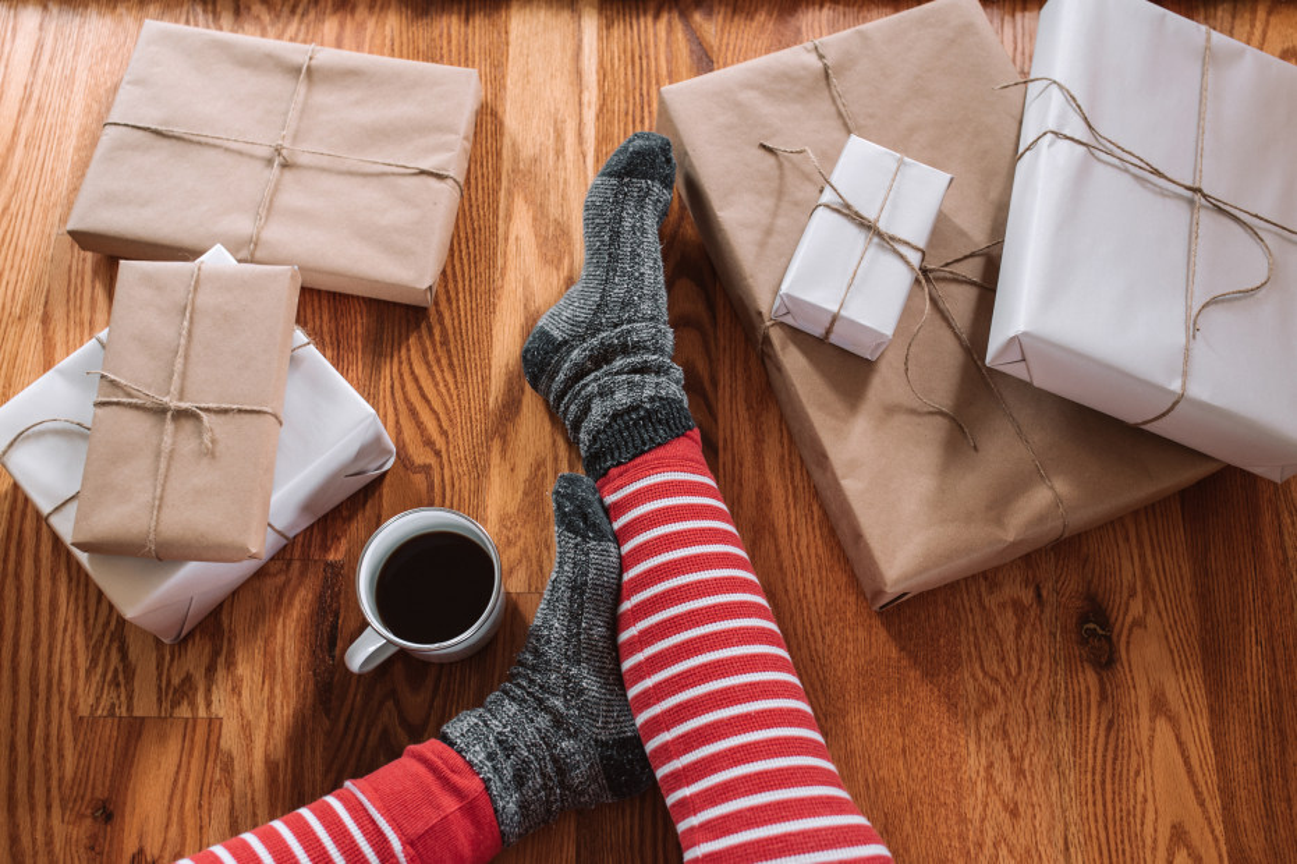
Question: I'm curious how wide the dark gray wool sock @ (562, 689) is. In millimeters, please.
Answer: I'd estimate 84 mm.

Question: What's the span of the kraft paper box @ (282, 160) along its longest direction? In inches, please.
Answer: I make the kraft paper box @ (282, 160) about 11.0 in.

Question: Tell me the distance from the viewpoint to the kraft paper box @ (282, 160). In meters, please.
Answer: 0.780 m from the camera.

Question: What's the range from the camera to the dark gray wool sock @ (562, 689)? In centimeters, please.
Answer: 70.3 cm.

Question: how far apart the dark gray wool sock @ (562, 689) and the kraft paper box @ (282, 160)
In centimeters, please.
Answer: Approximately 44.3 cm.

